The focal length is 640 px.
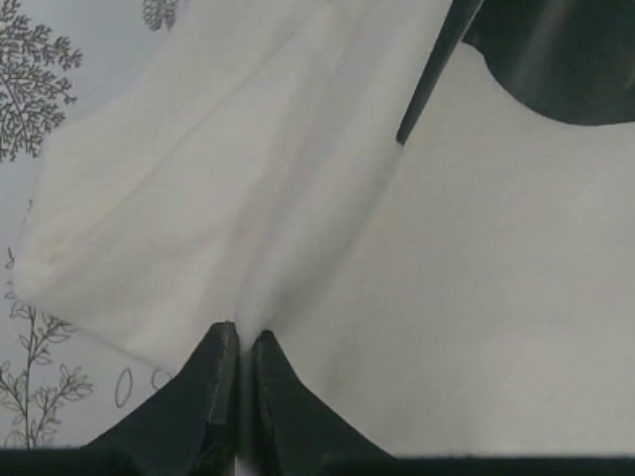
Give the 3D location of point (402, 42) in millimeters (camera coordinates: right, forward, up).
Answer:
(19, 152, 45)

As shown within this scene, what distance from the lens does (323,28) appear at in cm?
16.2

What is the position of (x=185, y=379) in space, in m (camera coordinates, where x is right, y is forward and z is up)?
(-0.022, 0.105, -0.024)

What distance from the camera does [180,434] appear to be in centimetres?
8.1

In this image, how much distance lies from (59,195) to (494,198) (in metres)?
0.119

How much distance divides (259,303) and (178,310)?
0.028m

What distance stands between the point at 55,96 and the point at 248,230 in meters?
0.073

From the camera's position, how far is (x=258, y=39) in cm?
17.1

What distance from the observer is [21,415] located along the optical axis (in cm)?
17.5

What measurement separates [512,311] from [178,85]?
4.23 inches

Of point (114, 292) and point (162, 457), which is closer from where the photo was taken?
point (162, 457)

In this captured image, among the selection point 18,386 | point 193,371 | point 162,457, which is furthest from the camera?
point 18,386

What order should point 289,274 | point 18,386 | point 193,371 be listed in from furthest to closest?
point 18,386 > point 289,274 > point 193,371

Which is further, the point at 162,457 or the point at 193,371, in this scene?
the point at 193,371

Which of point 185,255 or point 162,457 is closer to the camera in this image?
point 162,457

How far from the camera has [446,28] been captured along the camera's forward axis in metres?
0.151

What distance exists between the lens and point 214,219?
0.162 meters

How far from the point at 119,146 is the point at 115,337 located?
0.054 m

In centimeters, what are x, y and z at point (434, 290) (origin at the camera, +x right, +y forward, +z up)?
(2.9, 16.3, -1.3)

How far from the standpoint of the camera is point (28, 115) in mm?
178

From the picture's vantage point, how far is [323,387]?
16.1cm

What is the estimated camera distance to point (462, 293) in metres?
0.165

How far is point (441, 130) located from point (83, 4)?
4.26 inches
